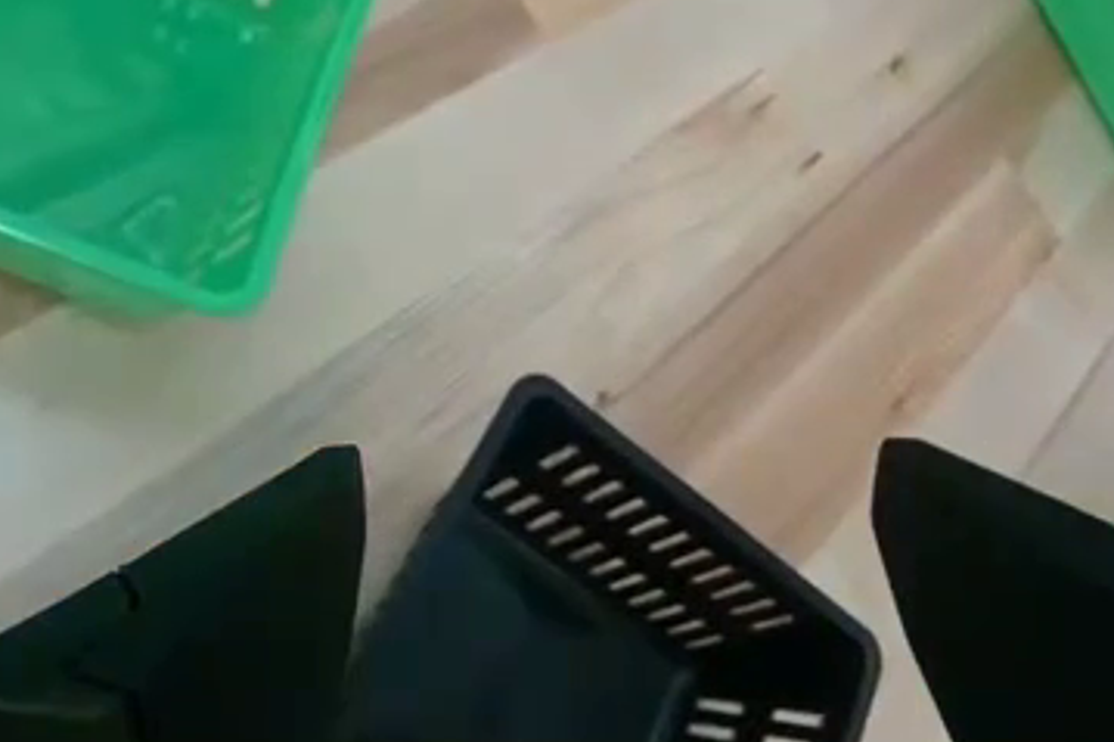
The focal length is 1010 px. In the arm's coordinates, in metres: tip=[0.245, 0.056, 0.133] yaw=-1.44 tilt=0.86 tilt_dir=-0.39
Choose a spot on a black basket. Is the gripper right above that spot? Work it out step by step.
Black basket: pixel (612, 687)
Where the gripper would land: (253, 598)
Gap right in the picture ≈ 0.095 m
Gap up in the picture ≈ -0.017 m
Picture right, in the arm's axes = (cos(yaw), sin(yaw)) = (cos(-1.44), sin(-1.44)) = (0.130, -0.991)
Picture up, in the arm's axes = (-sin(yaw), cos(yaw)) = (0.991, 0.130)
Move = gap right × picture right + gap up × picture up = 0.095 × (0.130, -0.991) + (-0.017) × (0.991, 0.130) = (-0.004, -0.096) m
Target = tip + move = (0.245, 0.056) + (-0.004, -0.096) = (0.241, -0.040) m
Distance to move = √((-0.004)² + (-0.096)²) = 0.096 m
Lined up (within 0.02 m)? 0.096 ≥ 0.02, so no
